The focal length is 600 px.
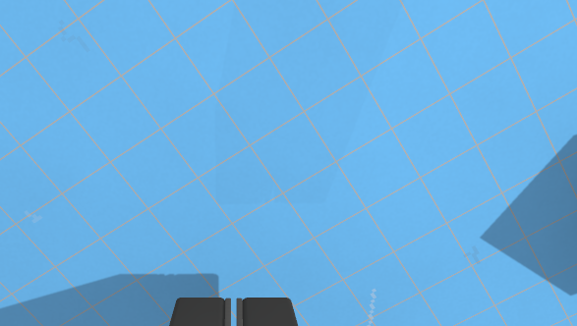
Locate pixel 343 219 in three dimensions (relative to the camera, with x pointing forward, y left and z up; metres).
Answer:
(0.117, -0.011, -0.011)

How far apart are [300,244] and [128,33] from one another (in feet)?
0.17

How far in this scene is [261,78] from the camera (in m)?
0.10

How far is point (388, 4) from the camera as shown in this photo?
0.10 metres

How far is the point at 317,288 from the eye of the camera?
12.2 centimetres

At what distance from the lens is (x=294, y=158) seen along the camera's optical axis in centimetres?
11.1

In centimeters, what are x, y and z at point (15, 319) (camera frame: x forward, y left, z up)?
(11.9, 5.7, -3.3)

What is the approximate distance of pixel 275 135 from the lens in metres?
0.11

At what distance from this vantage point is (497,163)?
0.379ft

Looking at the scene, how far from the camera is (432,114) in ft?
0.36

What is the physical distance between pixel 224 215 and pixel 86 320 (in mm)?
38

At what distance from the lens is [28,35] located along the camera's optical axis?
0.324 feet

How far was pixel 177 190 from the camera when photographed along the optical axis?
11.2 centimetres

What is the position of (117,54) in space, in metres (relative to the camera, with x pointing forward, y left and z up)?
(0.101, 0.029, 0.019)
